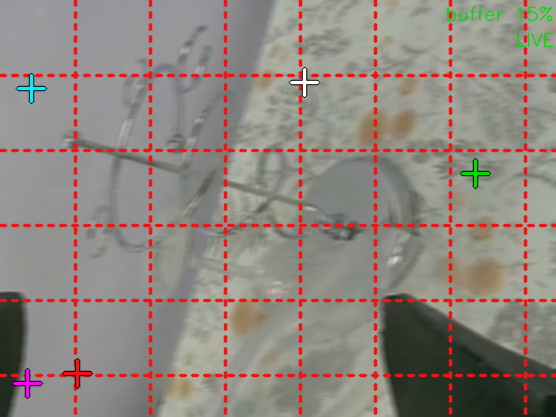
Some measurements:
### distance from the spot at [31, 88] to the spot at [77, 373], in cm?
38.1

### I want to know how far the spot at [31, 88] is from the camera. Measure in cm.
78.2

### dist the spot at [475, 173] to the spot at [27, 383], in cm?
61.2

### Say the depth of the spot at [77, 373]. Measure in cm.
87.0

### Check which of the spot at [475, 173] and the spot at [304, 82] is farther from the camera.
spot at [304, 82]

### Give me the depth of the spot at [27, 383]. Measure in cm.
83.4

